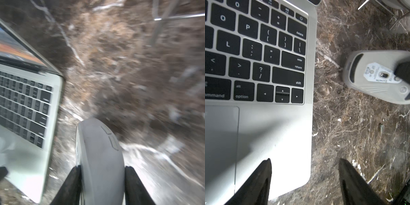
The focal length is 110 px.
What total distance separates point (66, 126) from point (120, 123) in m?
0.09

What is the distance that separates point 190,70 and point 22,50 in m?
0.20

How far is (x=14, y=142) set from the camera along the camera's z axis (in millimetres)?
220

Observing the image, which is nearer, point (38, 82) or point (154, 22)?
point (154, 22)

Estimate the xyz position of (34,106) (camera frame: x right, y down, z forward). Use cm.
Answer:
(-11.8, 0.7, 19.8)

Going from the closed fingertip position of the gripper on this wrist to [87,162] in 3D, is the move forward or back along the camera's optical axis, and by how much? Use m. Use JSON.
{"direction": "back", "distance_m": 0.019}

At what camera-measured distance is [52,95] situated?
0.18 meters

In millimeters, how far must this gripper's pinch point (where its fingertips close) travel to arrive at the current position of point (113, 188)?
24

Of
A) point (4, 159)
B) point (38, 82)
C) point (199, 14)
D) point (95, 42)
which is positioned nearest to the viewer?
point (199, 14)

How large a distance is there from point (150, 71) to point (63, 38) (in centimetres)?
14.3

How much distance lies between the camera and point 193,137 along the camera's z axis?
0.415 feet

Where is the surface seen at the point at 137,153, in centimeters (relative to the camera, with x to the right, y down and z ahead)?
(4.6, 6.2, 14.7)

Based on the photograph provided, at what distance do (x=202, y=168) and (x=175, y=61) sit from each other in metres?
0.11

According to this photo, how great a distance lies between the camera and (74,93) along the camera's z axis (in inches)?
7.10

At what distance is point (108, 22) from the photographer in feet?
0.53

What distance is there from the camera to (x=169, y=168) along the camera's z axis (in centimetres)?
13.5

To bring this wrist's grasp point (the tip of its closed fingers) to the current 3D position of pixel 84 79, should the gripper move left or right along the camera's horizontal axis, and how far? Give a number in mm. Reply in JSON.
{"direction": "left", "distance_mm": 26}

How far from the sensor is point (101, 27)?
0.538ft

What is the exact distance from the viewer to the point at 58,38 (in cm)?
19.0

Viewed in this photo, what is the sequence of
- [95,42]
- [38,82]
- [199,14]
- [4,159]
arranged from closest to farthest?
[199,14], [95,42], [38,82], [4,159]

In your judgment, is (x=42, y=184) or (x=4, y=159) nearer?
(x=42, y=184)

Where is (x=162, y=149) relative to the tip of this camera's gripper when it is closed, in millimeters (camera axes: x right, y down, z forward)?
(72, 0, 43)

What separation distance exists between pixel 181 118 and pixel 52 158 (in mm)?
202

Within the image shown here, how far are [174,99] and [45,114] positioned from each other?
0.611 feet

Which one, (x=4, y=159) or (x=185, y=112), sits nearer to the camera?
(x=185, y=112)

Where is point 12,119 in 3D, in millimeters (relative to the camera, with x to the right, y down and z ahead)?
(-175, 30, 220)

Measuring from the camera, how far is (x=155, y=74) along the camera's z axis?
14.0 centimetres
